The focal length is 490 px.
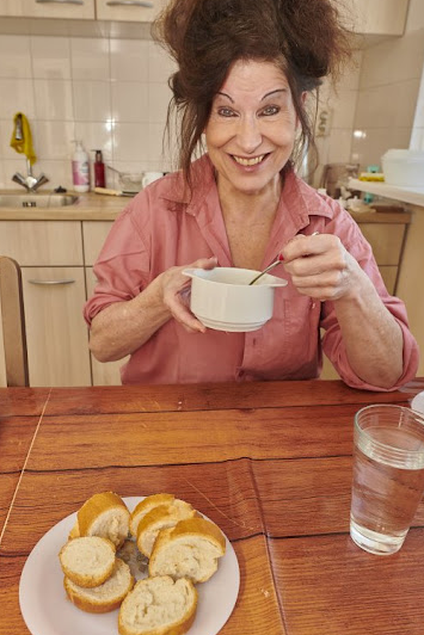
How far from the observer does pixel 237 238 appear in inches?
45.5

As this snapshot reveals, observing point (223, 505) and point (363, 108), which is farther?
point (363, 108)

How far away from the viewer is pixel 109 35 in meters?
2.34

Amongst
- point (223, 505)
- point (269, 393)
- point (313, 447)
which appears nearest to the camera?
point (223, 505)

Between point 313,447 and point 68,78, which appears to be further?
point 68,78

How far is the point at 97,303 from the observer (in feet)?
3.41

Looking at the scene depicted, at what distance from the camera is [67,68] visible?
238cm

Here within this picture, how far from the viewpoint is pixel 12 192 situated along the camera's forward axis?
8.16ft

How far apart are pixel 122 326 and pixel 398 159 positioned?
1.33 m

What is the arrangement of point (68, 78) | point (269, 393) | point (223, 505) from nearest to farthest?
point (223, 505), point (269, 393), point (68, 78)

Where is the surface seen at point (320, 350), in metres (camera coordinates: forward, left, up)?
(1.16, -0.25, -0.08)

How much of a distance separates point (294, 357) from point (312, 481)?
17.9 inches

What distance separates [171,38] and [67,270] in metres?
1.26

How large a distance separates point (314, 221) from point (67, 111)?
6.05ft

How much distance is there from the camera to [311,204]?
1098mm

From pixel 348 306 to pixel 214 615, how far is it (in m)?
0.54

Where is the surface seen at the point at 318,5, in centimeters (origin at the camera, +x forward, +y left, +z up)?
(92, -20, 59)

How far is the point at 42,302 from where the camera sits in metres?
2.13

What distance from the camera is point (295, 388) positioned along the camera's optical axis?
91cm

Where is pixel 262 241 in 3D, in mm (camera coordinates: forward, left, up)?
(1159, -118, 179)

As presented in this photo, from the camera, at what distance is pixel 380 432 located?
65 cm

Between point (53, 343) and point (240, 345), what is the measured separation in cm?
134

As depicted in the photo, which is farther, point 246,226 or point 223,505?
point 246,226
